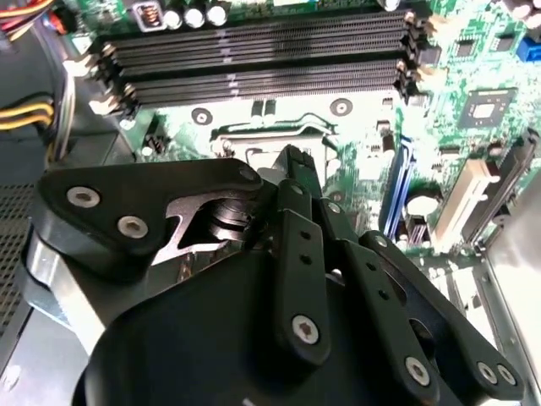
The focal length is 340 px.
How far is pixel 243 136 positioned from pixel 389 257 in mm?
110

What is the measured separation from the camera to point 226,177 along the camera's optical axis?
0.110m

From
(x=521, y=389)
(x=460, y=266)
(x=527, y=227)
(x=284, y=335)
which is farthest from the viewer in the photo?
(x=460, y=266)

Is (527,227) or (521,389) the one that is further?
(527,227)

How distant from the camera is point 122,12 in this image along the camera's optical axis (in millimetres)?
141

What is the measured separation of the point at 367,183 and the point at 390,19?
0.107 m

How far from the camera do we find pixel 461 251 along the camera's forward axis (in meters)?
0.280

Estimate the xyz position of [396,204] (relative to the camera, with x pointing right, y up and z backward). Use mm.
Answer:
(84, -2, -221)

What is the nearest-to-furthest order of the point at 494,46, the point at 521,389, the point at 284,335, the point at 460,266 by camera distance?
the point at 284,335 < the point at 521,389 < the point at 494,46 < the point at 460,266

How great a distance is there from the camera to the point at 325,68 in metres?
0.150

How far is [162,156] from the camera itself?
0.683 feet

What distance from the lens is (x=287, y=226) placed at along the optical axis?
9.6 centimetres

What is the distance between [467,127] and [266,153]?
109mm

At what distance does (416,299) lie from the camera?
0.104m

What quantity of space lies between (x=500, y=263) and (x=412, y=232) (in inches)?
3.38

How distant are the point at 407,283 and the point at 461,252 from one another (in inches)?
8.27

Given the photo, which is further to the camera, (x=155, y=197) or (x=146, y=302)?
(x=155, y=197)

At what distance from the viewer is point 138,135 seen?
195mm

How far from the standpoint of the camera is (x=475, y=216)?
22.4 cm

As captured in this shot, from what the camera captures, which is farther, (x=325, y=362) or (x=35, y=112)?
(x=35, y=112)

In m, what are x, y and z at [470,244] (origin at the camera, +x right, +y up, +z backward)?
(0.152, -0.033, -0.252)

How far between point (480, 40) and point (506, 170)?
0.277 ft

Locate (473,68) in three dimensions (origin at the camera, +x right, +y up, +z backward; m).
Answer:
(0.093, 0.060, -0.151)
